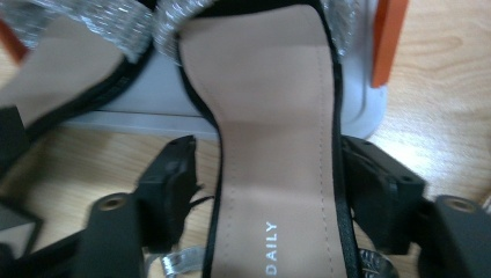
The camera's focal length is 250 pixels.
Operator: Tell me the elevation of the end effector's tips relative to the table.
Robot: 2.8 cm
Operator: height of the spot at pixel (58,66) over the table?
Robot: 2.6 cm
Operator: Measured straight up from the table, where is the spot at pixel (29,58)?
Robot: 3.0 cm
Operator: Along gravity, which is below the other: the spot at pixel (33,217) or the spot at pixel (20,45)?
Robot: the spot at pixel (33,217)
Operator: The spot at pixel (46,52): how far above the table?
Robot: 2.8 cm
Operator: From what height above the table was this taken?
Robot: 13.7 cm
